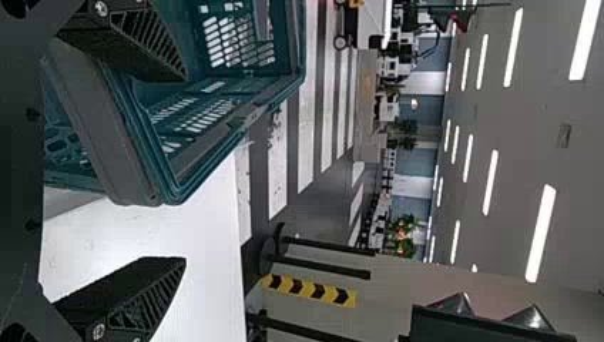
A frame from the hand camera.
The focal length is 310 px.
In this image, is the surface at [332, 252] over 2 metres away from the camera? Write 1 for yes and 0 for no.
1

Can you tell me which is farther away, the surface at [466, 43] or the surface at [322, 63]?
The surface at [466, 43]

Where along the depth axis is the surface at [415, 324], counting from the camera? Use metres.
1.59 metres

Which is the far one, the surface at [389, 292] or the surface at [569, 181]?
The surface at [569, 181]

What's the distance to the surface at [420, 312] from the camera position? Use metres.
1.59 metres

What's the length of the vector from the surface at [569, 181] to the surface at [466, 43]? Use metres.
7.90 metres

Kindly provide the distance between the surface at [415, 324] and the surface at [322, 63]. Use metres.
2.99 metres

